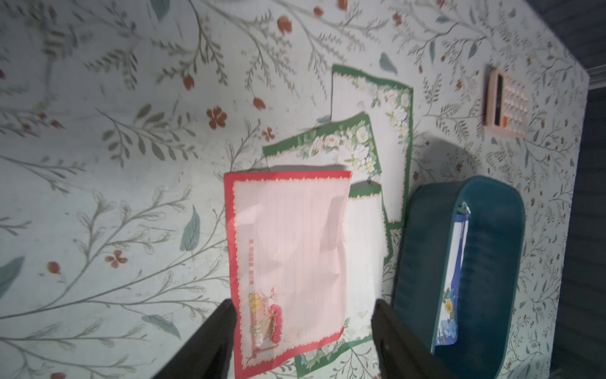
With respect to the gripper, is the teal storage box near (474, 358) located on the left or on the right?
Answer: right
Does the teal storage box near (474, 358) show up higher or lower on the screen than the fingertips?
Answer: lower
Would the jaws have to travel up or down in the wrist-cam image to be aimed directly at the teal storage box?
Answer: down
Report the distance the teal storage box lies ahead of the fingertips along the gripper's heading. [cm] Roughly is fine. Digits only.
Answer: 10
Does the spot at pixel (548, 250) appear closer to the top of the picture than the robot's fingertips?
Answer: yes
